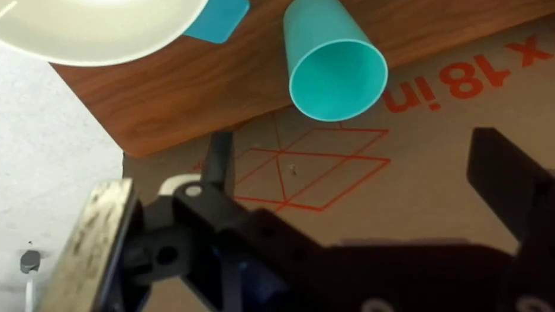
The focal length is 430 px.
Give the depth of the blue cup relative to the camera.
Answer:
~24.0 cm
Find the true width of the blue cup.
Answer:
~4.4 cm
